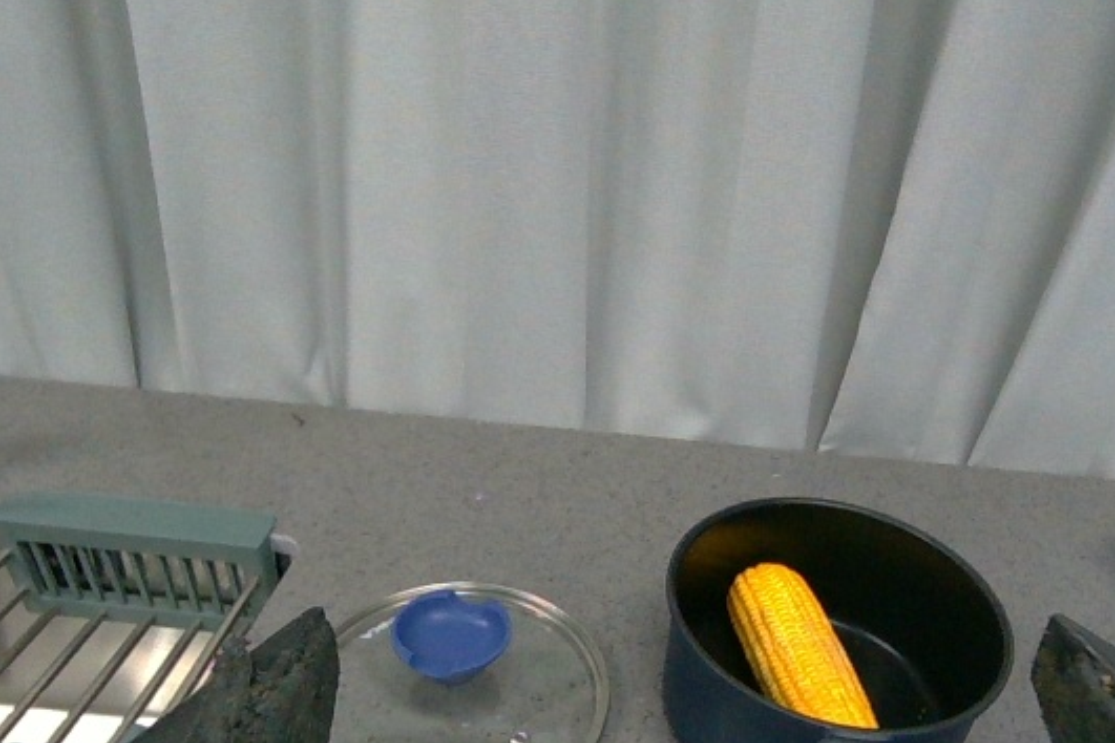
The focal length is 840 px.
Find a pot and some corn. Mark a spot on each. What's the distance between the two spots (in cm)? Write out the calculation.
Pot: pixel (922, 626), depth ≈ 47.9 cm
Corn: pixel (792, 643), depth ≈ 42.7 cm
Gap across the image ≈ 8.7 cm
Depth gap = 47.9 − 42.7 = 5.2 cm
Total distance = √(gap across the image² + depth gap²) = √(8.7² + 5.2²) = 10.1 cm
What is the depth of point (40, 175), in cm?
62.7
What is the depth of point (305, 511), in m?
0.604
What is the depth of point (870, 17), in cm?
52.6
